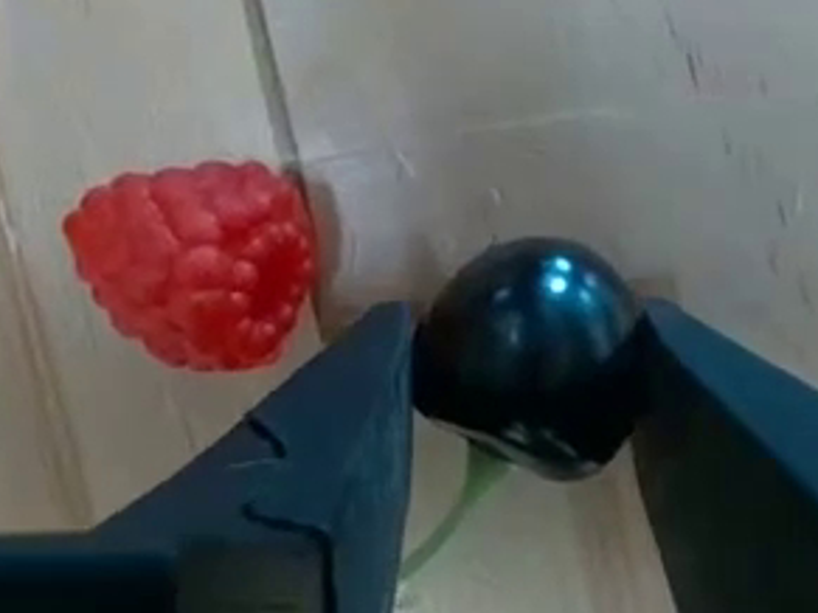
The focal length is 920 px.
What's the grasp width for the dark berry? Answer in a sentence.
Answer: For the dark berry, the width is 24 mm.
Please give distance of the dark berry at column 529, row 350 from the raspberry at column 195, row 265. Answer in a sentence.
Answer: In the real scene, the dark berry and the raspberry are separated by 35 mm, point to point.
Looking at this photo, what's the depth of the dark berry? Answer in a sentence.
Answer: The dark berry is at a depth of 92 mm.
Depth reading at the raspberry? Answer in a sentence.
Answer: The raspberry sits 93 mm from the camera.
